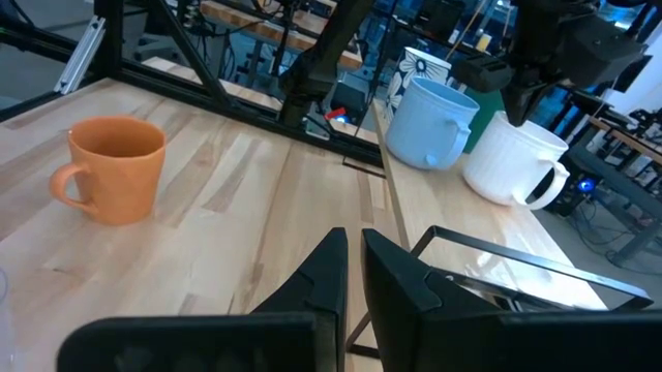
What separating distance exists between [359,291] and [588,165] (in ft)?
11.81

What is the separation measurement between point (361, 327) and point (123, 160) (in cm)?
28.3

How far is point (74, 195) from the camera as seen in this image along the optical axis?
384mm

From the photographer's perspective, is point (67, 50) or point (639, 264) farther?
point (639, 264)

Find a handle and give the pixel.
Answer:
(552, 187)

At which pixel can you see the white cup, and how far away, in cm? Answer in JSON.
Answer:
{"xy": [511, 163], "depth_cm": 38.0}

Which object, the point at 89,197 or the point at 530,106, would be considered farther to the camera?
the point at 530,106

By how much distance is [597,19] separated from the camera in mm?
305

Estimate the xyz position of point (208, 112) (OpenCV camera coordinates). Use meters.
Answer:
(-0.239, -0.142, 0.664)

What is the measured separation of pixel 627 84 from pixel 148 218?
450.6 cm

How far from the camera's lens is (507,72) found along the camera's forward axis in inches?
12.79

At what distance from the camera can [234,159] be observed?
0.56 meters

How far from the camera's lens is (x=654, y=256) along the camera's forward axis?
3011mm

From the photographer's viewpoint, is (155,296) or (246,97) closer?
(155,296)

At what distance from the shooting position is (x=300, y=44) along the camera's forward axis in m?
1.60

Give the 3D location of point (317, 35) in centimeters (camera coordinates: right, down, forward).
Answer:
(-5.9, -72.8, 164.5)

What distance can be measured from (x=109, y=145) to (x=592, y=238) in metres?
3.71

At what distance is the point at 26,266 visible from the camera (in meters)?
0.30

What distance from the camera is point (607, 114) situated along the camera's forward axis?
133.17 inches
